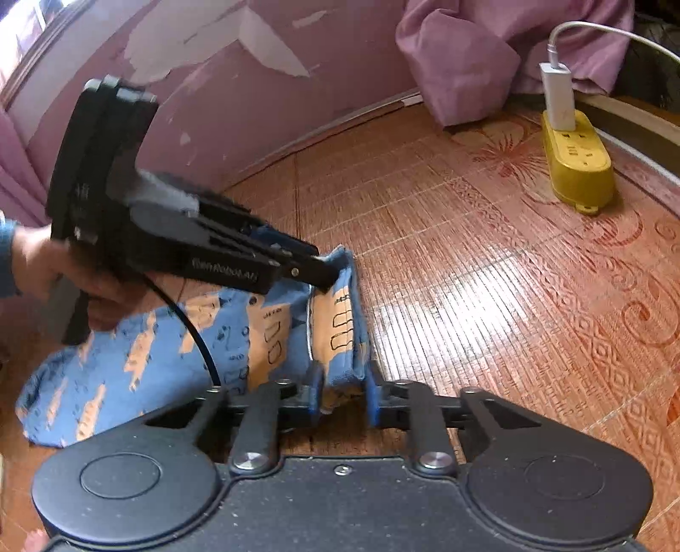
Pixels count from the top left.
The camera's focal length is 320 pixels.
Query: Kindly provide the distance between the point at [489, 276] and the surface at [134, 493]. A rough figure will do.
Result: About 20 cm, straight-line.
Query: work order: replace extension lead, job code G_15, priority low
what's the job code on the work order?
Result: G_15
Query: Distance of the point at [489, 276] from the lens? A rough figure will do.
Result: The camera is 19 cm from the point at [489, 276].
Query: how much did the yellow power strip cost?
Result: can't tell from the photo
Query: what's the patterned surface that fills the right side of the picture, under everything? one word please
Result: floor
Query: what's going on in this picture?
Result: a hand-held black gripper is pinching a piece of blue and orange patterned fabric on a shiny reddish-brown floor, with a yellow power strip off to the side.
